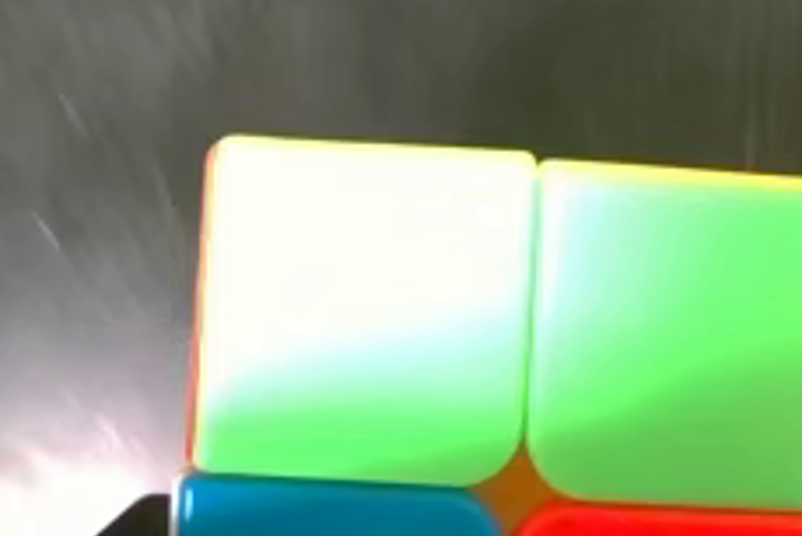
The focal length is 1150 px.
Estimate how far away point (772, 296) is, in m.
0.09
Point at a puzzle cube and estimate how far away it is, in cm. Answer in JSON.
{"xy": [516, 359], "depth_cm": 8.4}
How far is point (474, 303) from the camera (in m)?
0.09
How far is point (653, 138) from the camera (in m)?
0.19
